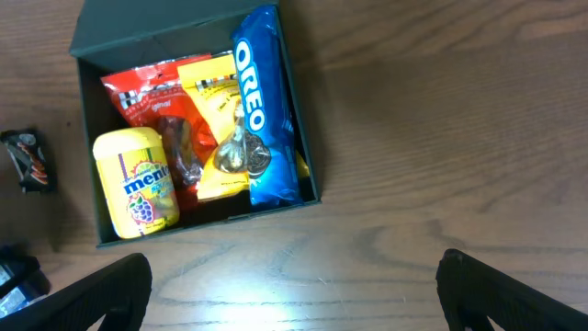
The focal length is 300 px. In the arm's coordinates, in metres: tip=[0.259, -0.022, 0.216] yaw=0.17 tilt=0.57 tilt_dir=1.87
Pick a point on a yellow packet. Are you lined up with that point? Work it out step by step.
Yellow packet: at (207, 76)
Going straight down, the gripper lands at: (309, 226)
Offset right in the picture: about -0.104 m
Offset up in the picture: about 0.152 m
Picture right, in the arm's axes = (cos(yaw), sin(yaw)) = (cos(0.17), sin(0.17)) = (0.986, 0.169)
Picture up, in the arm's axes = (-sin(yaw), cos(yaw)) = (-0.169, 0.986)
Move = offset right * picture right + offset up * picture up = -0.104 * (0.986, 0.169) + 0.152 * (-0.169, 0.986) = (-0.128, 0.132) m
New position = tip + move = (0.259, -0.022) + (-0.128, 0.132) = (0.131, 0.110) m
Distance to move = sqrt((-0.128)^2 + 0.132^2) = 0.184 m
Lined up (within 0.02 m)? 0.184 >= 0.02, so no
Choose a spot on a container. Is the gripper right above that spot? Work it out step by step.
Container: at (130, 154)
Going straight down, the gripper lands at: (309, 226)
Offset right in the picture: about -0.146 m
Offset up in the picture: about 0.062 m
Picture right, in the arm's axes = (cos(yaw), sin(yaw)) = (cos(0.17), sin(0.17)) = (0.986, 0.169)
Picture up, in the arm's axes = (-sin(yaw), cos(yaw)) = (-0.169, 0.986)
Move = offset right * picture right + offset up * picture up = -0.146 * (0.986, 0.169) + 0.062 * (-0.169, 0.986) = (-0.154, 0.036) m
New position = tip + move = (0.259, -0.022) + (-0.154, 0.036) = (0.105, 0.014) m
Distance to move = sqrt((-0.154)^2 + 0.036^2) = 0.158 m
Lined up (within 0.02 m)? 0.158 >= 0.02, so no
